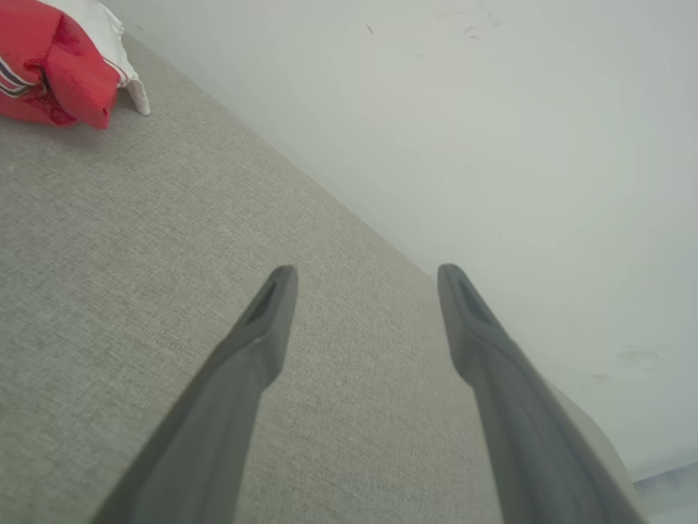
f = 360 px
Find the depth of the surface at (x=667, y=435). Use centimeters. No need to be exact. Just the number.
85
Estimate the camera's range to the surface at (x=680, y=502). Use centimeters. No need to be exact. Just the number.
92
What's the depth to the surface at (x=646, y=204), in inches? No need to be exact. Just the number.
22
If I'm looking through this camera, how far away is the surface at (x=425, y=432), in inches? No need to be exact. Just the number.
11
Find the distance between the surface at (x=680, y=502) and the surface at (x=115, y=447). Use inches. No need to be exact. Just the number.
57
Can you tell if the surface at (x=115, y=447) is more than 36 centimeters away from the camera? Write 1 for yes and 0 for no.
0
